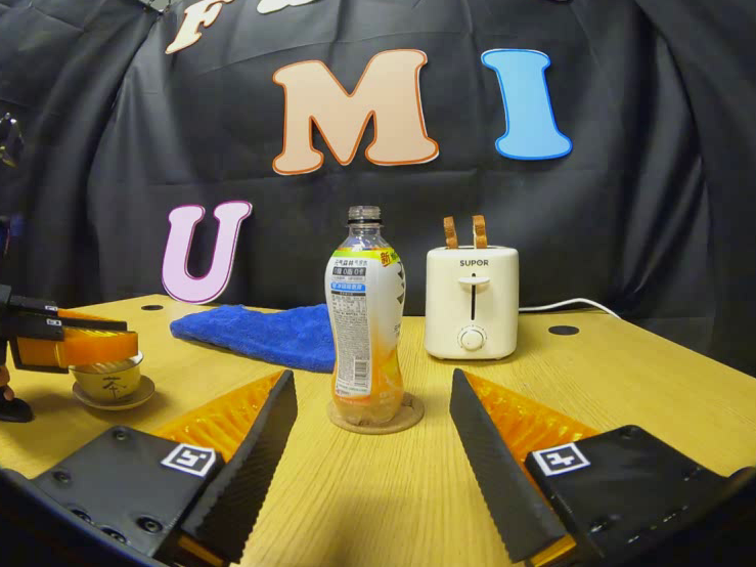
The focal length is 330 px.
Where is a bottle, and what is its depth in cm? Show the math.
Position in the image: (366, 271)
Edge pixels: (328, 315), (401, 315)
Apparent span = 401 - 328 = 73 px
Physical span: about 5.4 cm
Distance = focal length * physical span / apparent span = 330 * 5.4 / 73 = 24.4 cm
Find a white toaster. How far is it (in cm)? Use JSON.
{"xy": [472, 276], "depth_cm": 38.9}
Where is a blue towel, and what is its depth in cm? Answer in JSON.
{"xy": [284, 338], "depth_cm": 43.8}
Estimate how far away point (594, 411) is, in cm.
21.8
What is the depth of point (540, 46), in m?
0.571
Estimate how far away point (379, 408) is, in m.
0.238
